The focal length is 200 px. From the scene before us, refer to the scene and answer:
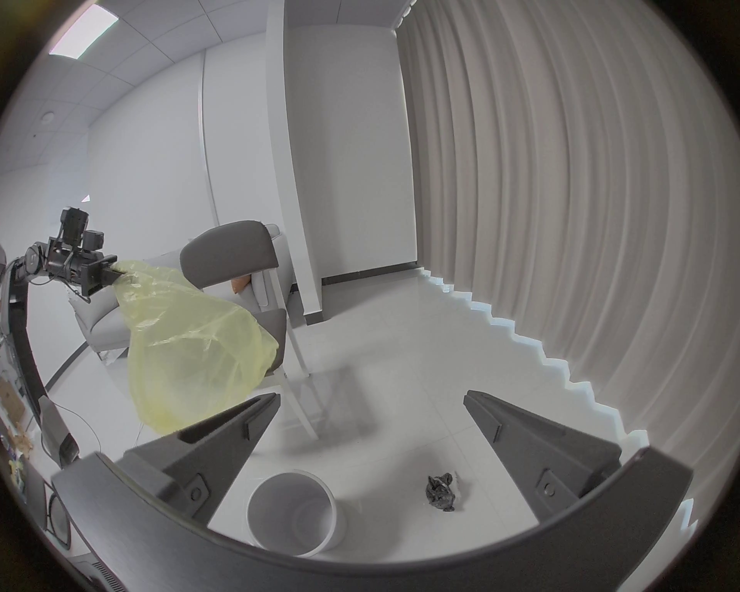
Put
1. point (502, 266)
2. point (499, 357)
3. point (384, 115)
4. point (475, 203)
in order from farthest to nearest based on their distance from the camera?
point (384, 115)
point (475, 203)
point (502, 266)
point (499, 357)

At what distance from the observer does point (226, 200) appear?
1.56 meters

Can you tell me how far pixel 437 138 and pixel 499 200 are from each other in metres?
0.82

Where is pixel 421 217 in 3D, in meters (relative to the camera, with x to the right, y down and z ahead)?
(0.534, -0.813, 1.963)

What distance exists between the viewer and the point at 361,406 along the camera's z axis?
0.81m

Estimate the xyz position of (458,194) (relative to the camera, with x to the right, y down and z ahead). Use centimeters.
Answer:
(64.4, -73.4, 127.6)

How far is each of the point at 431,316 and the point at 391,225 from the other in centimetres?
112.5

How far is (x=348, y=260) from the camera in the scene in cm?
209.3

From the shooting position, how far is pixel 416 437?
2.125 ft

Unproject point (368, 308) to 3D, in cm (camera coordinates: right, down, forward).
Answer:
(-0.8, 10.1, 159.7)

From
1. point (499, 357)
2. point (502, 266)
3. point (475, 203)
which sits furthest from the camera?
point (475, 203)

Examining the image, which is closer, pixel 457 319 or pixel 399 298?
pixel 457 319

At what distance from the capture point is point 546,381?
2.361ft

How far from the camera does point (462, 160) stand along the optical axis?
1150 millimetres

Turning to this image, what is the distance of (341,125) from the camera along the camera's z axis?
1.54 m

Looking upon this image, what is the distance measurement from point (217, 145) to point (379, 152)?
1.60m

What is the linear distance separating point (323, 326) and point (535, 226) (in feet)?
4.71

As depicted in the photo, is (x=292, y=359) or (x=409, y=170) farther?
(x=409, y=170)

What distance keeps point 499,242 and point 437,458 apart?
1183 millimetres

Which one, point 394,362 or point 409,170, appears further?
point 409,170

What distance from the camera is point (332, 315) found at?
155.2 centimetres

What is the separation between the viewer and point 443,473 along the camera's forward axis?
0.50 m

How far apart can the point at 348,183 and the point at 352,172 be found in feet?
0.38
